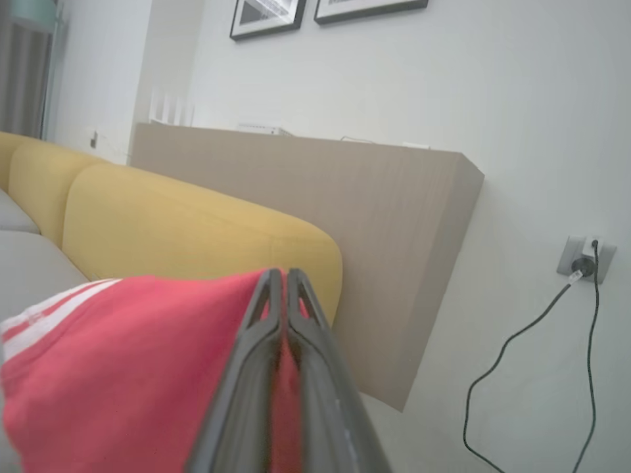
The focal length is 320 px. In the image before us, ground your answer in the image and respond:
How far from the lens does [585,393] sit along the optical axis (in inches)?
28.92

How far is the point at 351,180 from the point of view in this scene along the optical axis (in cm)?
81.7

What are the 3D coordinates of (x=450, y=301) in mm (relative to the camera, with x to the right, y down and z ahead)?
(370, 180, 916)

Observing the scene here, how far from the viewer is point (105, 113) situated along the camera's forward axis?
1727 mm

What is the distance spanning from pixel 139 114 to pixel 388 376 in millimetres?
1614

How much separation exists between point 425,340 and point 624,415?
425 mm

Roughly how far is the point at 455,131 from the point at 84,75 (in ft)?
7.54

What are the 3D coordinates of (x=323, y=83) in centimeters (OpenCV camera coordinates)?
(2.8, -56.1, 120.4)

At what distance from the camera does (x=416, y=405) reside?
0.95 metres

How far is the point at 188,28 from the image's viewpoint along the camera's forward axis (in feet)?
5.35

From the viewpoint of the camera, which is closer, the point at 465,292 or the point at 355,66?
the point at 465,292

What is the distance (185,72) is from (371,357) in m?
1.69

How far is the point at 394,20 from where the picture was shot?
1.06m

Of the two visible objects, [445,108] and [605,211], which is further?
[445,108]

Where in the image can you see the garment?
(123, 355)

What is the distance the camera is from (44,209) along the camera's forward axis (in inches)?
50.50

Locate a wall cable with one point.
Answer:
(510, 339)

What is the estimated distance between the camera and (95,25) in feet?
6.25

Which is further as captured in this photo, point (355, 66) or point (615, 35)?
point (355, 66)
